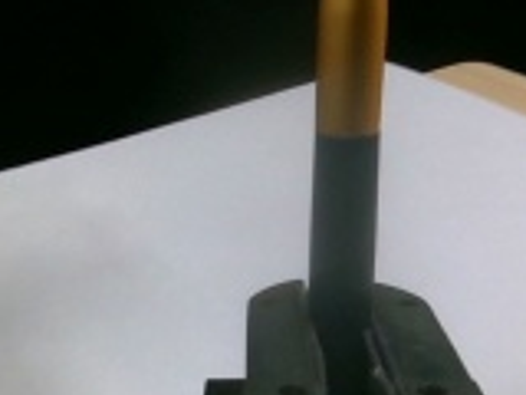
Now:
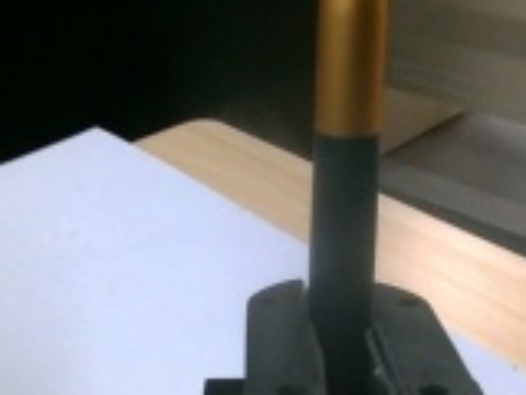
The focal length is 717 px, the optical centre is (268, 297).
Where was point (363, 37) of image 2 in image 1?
on the gripper
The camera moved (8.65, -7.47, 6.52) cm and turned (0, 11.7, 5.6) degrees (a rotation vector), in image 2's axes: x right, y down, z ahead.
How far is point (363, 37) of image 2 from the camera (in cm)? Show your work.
Match in image 1: it moves with the camera, so can't triangulate
Depth ≈ 8.2 cm
